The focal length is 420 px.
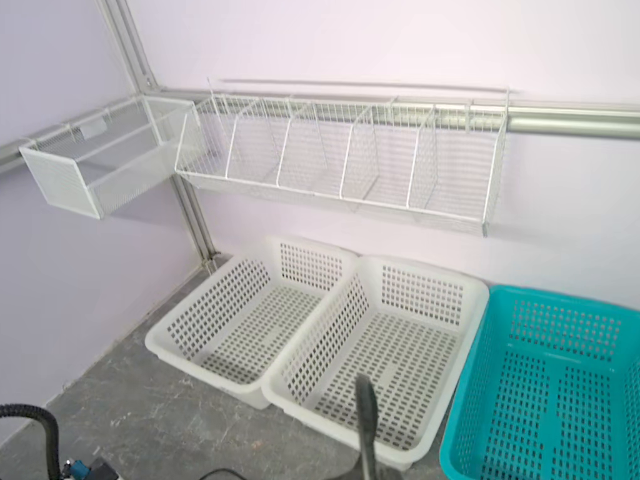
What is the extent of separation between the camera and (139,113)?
0.938m

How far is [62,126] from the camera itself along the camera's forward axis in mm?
825

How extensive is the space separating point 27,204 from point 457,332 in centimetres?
80.5

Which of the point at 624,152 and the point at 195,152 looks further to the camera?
the point at 195,152

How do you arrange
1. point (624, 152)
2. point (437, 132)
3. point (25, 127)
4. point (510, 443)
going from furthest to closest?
point (25, 127), point (437, 132), point (510, 443), point (624, 152)

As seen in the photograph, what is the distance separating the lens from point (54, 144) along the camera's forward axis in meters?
0.812

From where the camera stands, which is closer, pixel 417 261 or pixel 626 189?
pixel 626 189

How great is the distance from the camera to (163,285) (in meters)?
1.081

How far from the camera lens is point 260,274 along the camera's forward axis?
0.960 meters

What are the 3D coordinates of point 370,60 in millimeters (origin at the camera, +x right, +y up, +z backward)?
(86, 268, -677)

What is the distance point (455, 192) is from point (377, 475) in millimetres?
667

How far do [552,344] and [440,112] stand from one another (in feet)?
1.371

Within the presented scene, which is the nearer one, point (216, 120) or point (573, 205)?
point (573, 205)

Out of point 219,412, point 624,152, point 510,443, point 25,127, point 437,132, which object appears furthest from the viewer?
point 25,127

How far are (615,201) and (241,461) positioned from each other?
0.680m

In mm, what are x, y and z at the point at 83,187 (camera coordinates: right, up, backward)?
(-374, 77, -730)

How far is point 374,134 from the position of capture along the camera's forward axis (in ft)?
2.396

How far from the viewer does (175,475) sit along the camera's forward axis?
664mm

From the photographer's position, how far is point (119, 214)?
37.83 inches

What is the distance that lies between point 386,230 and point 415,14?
1.219ft

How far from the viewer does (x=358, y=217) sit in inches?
34.00

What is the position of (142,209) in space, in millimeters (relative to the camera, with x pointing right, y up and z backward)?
(-393, 64, -1007)

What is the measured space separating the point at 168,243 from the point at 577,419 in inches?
36.74
